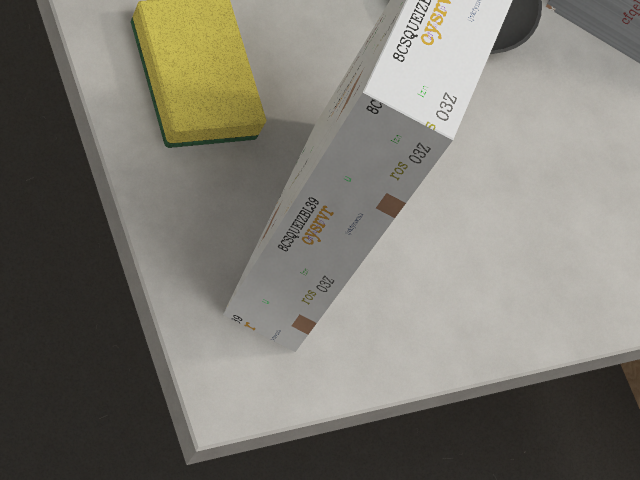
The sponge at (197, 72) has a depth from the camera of 1.29 m.
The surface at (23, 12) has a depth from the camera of 2.42 m.
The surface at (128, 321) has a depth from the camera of 2.25 m.
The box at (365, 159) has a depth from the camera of 1.03 m.
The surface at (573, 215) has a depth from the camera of 1.37 m.
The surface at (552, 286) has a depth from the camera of 1.33 m.
